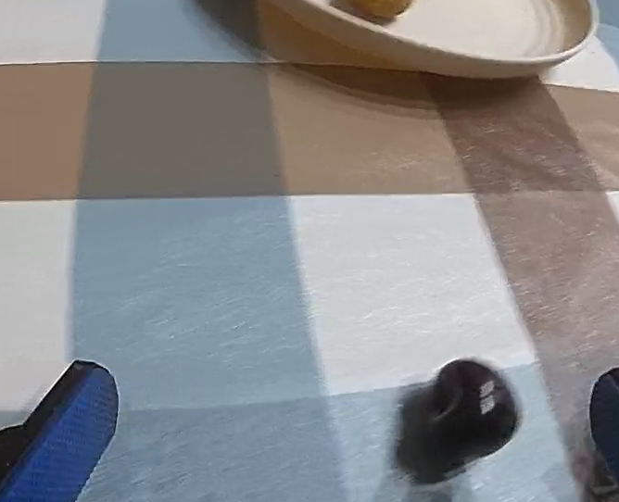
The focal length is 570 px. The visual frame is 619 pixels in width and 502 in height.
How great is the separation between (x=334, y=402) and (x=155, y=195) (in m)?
0.081

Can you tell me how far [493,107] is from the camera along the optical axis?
0.225 m

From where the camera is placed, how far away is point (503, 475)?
0.466 ft

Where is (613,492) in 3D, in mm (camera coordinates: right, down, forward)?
(89, 75, 142)

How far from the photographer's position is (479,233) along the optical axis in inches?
7.33

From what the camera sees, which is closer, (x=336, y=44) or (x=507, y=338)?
(x=507, y=338)

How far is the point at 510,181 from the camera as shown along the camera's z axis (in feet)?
0.666

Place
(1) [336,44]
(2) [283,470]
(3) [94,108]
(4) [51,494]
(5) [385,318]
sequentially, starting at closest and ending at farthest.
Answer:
1. (4) [51,494]
2. (2) [283,470]
3. (5) [385,318]
4. (3) [94,108]
5. (1) [336,44]

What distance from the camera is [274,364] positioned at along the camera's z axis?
14.9cm

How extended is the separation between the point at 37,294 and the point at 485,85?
194 mm

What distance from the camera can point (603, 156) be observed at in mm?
225

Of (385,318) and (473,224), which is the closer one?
(385,318)

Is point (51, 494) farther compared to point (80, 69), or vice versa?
point (80, 69)

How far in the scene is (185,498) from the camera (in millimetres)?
126

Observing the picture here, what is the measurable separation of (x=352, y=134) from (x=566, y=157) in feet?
0.307

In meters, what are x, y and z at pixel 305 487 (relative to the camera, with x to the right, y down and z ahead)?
(-0.002, 0.058, 0.133)

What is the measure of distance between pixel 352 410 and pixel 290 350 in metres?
0.023

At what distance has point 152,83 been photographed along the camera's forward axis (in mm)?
195

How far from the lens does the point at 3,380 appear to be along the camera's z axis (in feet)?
0.428

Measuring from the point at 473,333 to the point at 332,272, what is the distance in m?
0.046

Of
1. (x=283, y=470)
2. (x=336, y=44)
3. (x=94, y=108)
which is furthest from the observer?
(x=336, y=44)

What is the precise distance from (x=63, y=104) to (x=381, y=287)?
125 mm

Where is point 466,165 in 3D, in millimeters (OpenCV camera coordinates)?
(58, -31, 203)
